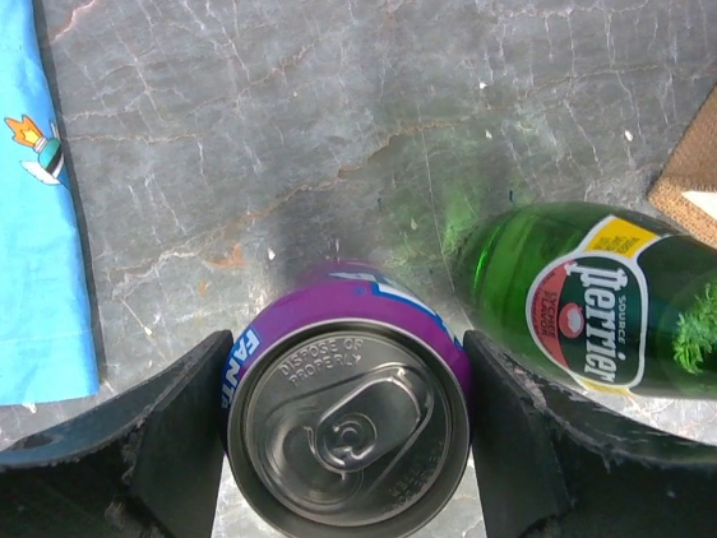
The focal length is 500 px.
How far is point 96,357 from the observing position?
9.67 inches

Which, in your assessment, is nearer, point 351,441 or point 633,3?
point 351,441

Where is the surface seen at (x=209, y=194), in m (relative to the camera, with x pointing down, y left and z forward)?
(-0.036, 0.072, 0.243)

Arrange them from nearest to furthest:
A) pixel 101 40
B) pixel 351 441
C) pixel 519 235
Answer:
pixel 351 441 → pixel 519 235 → pixel 101 40

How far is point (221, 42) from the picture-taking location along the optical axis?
0.237 meters

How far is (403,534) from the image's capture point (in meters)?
0.108

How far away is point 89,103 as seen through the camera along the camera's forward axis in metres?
0.236

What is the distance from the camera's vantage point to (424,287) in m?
0.253

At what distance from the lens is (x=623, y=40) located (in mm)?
248

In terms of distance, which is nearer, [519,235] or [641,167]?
[519,235]

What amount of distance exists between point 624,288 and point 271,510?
100 mm

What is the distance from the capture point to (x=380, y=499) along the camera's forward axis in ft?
0.352

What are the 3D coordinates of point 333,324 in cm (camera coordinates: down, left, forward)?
(1.2, 0.5, 10.6)

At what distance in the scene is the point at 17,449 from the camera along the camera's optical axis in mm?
70

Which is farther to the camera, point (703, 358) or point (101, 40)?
point (101, 40)

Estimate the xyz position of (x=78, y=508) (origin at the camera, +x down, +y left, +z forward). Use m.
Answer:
(0.030, 0.036, 0.062)

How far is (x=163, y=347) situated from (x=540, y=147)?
0.214m

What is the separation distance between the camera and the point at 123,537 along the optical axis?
73mm

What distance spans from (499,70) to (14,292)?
256 millimetres

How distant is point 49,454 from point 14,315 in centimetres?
20.5

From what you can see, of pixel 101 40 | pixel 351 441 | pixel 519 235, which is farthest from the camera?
pixel 101 40

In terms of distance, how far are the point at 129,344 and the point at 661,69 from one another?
301 millimetres

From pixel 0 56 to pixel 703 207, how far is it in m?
0.338
